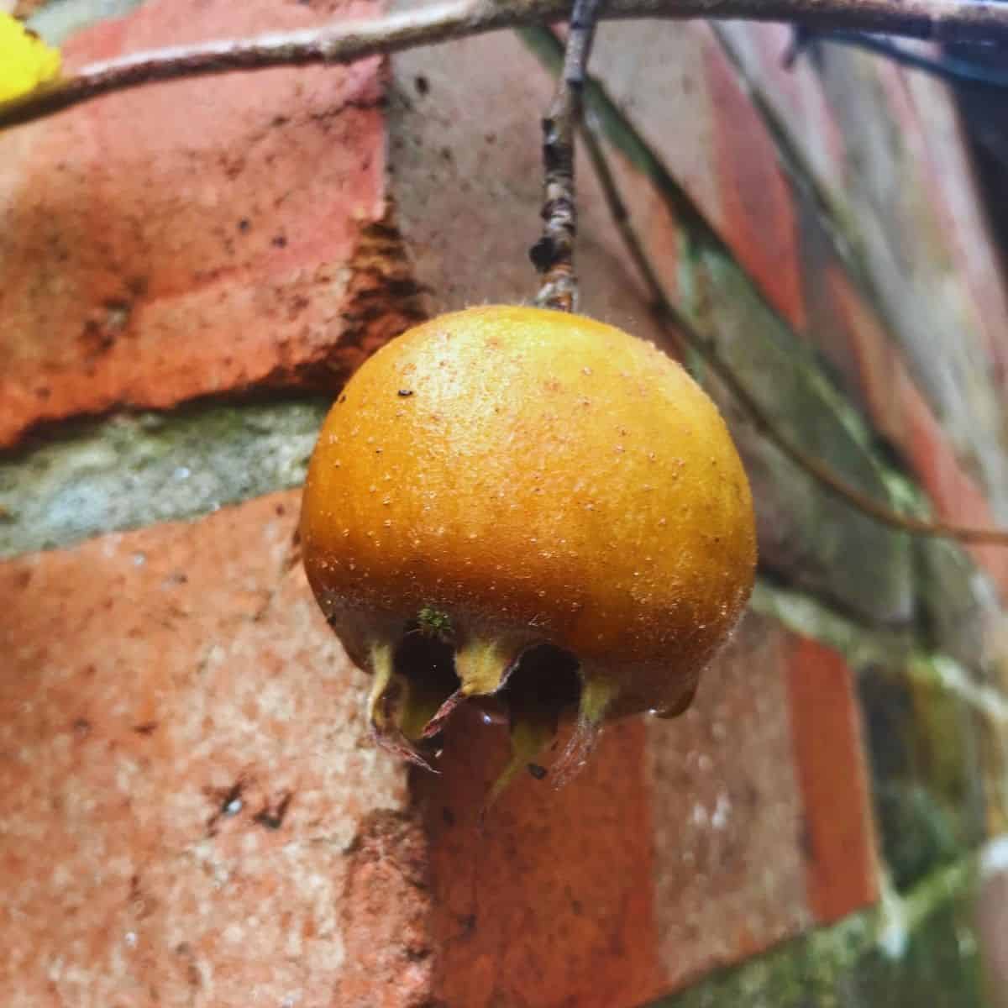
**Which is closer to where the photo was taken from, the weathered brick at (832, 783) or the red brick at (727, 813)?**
The red brick

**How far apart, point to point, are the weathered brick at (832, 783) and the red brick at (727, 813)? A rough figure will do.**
Approximately 6 cm

